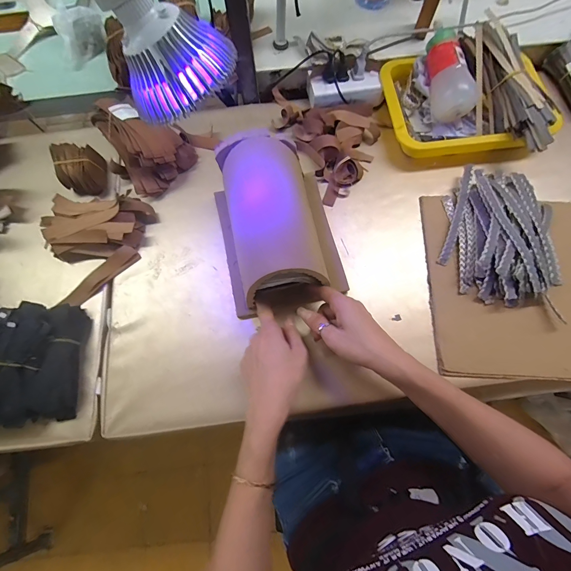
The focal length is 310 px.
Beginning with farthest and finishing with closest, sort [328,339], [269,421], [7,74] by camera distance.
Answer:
[7,74], [328,339], [269,421]

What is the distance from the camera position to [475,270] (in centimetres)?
41.8

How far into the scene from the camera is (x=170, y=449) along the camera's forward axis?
99.3 centimetres

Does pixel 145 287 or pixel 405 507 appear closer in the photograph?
pixel 405 507

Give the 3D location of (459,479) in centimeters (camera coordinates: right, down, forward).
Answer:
(21.4, 23.9, 37.7)

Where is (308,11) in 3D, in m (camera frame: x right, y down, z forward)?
(0.050, -0.594, 0.662)

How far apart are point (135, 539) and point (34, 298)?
2.880 ft

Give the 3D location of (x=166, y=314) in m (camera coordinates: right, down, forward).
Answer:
(-0.168, 0.042, 0.431)

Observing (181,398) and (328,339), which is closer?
(328,339)

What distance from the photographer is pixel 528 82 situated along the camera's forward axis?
1.502ft

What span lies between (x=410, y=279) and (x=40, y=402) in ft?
1.67

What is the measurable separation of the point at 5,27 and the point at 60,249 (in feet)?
1.62

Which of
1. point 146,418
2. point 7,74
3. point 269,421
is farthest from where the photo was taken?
point 7,74

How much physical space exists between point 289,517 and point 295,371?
9.47 inches

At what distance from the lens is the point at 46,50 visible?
573mm

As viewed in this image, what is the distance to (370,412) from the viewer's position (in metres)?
0.47

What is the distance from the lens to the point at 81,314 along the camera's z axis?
0.43 m

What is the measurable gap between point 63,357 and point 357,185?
19.38 inches

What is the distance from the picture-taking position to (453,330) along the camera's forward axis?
0.41m

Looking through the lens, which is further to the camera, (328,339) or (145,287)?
(145,287)

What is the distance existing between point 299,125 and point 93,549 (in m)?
1.25

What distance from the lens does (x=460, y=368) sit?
1.275 ft

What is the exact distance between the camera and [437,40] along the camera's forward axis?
491 mm
